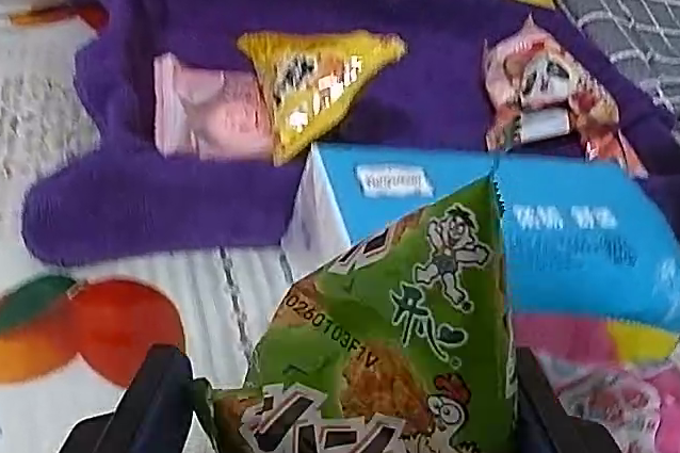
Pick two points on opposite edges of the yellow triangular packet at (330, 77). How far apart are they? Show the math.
Actual span ≈ 6.5 cm
Edge pixels: (262, 99), (404, 55)
Span in pixels = √((404 - 262)² + (99 - 55)²) = 149 px
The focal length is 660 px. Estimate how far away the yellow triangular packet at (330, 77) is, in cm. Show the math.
Distance from the camera = focal length × actual span / span in pixels = 660 × 6.5 / 149 = 28.8 cm
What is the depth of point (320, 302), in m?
0.11
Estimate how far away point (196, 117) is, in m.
0.29
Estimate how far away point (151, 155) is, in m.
0.24
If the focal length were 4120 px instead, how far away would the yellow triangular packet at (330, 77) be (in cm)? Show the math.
Distance from the camera = focal length × actual span / span in pixels = 4120 × 6.5 / 149 = 179.7 cm
